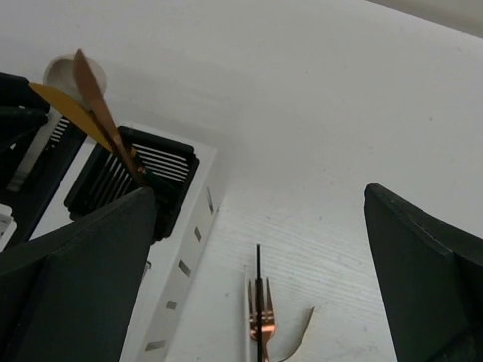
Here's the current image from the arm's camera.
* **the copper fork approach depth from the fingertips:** 1.4 inches
